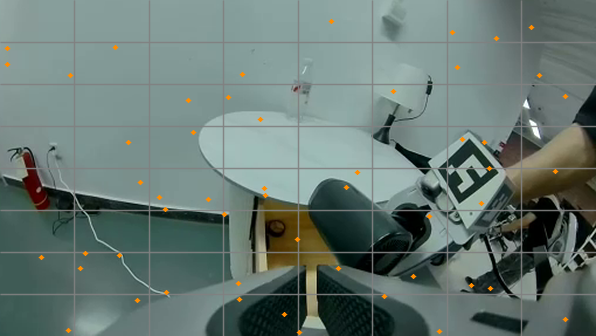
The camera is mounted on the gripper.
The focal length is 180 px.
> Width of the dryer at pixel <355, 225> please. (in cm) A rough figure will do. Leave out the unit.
7
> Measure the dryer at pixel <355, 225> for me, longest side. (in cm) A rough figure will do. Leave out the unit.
12
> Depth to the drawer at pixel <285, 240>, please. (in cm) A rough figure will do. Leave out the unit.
49
